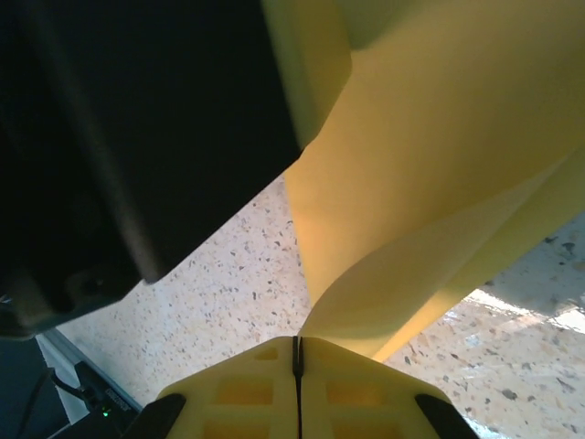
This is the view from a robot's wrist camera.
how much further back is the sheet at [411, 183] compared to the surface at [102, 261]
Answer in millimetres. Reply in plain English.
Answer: It's 39 millimetres farther away.
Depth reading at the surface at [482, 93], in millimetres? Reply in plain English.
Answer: Its depth is about 83 millimetres.
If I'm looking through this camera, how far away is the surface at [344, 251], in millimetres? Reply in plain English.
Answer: The camera is 125 millimetres from the surface at [344, 251].
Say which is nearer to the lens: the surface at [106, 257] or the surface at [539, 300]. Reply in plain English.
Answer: The surface at [106, 257] is in front.
